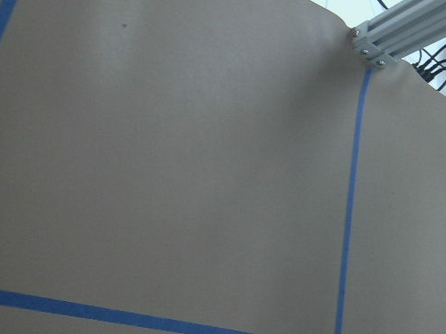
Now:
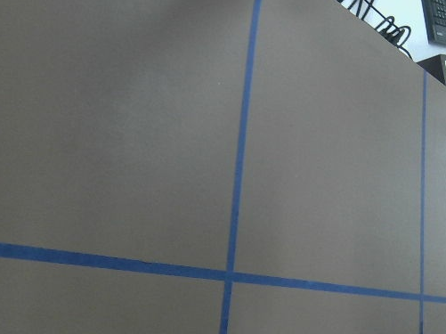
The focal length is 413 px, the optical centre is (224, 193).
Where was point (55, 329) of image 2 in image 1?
out of view
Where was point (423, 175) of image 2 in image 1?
out of view
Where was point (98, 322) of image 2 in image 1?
out of view
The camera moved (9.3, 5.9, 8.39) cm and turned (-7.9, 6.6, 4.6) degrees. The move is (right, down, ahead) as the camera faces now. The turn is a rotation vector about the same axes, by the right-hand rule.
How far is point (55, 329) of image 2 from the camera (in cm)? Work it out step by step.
In image 1: out of view, so can't triangulate
Estimated depth ≈ 30.9 cm
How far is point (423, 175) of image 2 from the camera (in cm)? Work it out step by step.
In image 1: out of view, so can't triangulate
Estimated depth ≈ 71.7 cm
